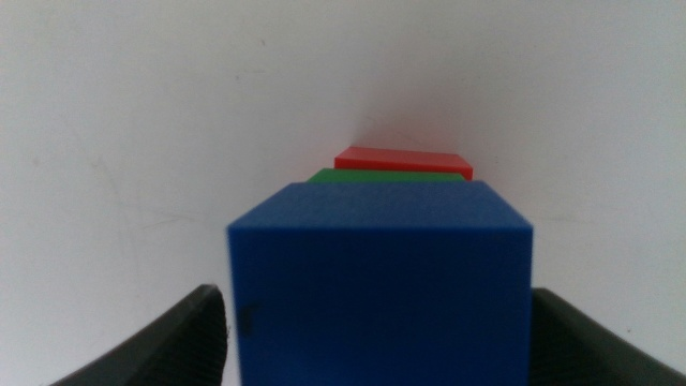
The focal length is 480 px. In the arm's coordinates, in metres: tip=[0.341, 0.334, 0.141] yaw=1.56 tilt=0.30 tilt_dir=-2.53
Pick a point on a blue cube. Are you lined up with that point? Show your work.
Blue cube: at (382, 281)
Where the gripper would land: (369, 321)
Error right in the picture ≈ 0.004 m
Error up in the picture ≈ 0.015 m
Picture right, in the arm's axes = (cos(yaw), sin(yaw)) = (cos(1.56), sin(1.56)) = (0.011, 1.000)
Picture up, in the arm's axes = (-sin(yaw), cos(yaw)) = (-1.000, 0.011)
Move = error right × picture right + error up × picture up = 0.004 × (0.011, 1.000) + 0.015 × (-1.000, 0.011) = (-0.015, 0.004) m
New position = tip + move = (0.341, 0.334) + (-0.015, 0.004) = (0.326, 0.338) m
Distance to move = √((-0.015)² + 0.004²) = 0.016 m
Lined up (within 0.02 m)? 0.016 < 0.02, so yes
